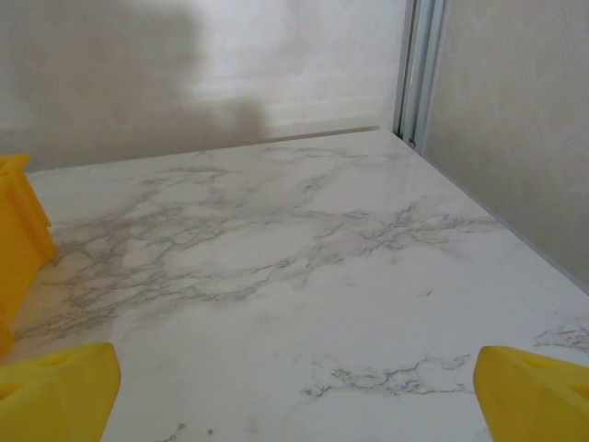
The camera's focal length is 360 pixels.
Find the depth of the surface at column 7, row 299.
0.231 m
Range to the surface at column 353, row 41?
0.448 m
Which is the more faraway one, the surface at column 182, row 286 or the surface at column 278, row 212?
the surface at column 278, row 212
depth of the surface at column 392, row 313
0.236 m
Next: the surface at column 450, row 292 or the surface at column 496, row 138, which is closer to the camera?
the surface at column 450, row 292
